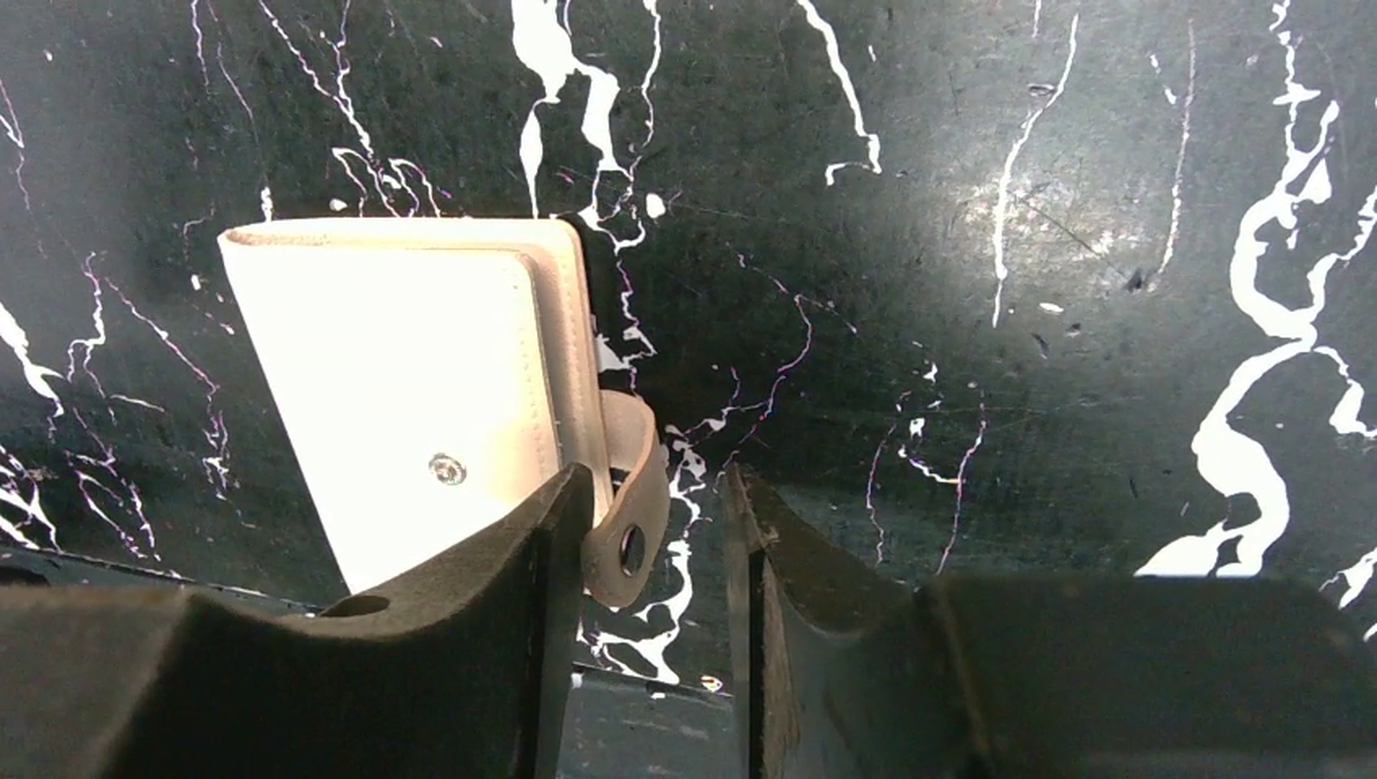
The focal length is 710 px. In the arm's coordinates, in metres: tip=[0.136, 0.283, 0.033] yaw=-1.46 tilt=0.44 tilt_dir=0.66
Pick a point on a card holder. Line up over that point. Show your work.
Card holder: at (418, 317)
Spot straight below the gripper: (652, 479)
Offset right in the image ≈ -0.049 m
Offset up in the image ≈ 0.032 m
Image right, in the arm's axes = (cos(yaw), sin(yaw)) = (cos(-1.46), sin(-1.46)) = (0.111, -0.994)
Image up, in the arm's axes = (-sin(yaw), cos(yaw)) = (0.994, 0.111)
Move = offset right × image right + offset up × image up = -0.049 × (0.111, -0.994) + 0.032 × (0.994, 0.111) = (0.026, 0.052) m
New position = tip + move = (0.136, 0.283) + (0.026, 0.052) = (0.162, 0.335) m
Length of the move = √(0.026² + 0.052²) = 0.058 m
Lined up before moving (within 0.02 m)? 0.058 ≥ 0.02, so no
